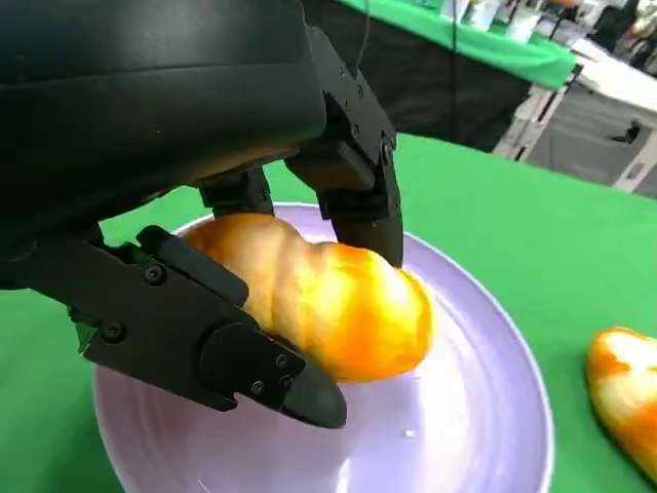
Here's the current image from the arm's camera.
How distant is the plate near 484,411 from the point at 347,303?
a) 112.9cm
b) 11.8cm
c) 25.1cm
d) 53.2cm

b

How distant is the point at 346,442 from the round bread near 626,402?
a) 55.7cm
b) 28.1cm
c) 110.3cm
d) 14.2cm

d

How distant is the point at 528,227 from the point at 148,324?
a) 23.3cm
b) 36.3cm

b

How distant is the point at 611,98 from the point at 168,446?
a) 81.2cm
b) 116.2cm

b

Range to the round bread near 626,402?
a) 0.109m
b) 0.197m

b

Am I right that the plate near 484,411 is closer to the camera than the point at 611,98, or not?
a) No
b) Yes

b

